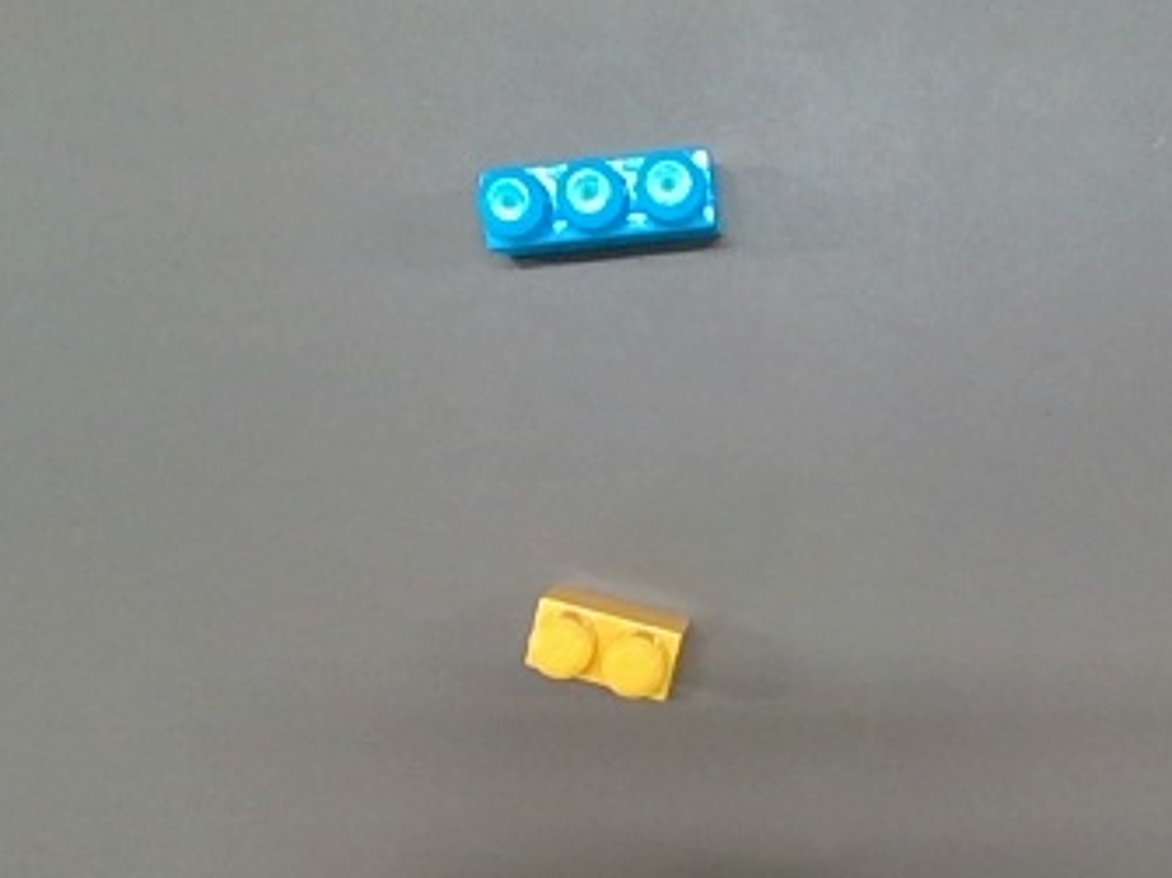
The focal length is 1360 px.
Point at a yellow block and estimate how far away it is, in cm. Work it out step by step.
Location: (603, 641)
Edges: (532, 626), (674, 661)
Size in the image = √((674 − 532)² + (661 − 626)²) = 146 px
Real size ≈ 6.2 cm
Distance = focal length × real size / size in the image = 1360 × 6.2 / 146 = 57.8 cm
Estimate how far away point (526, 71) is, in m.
0.571
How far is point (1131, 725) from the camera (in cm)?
61.2
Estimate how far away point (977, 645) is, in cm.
60.8
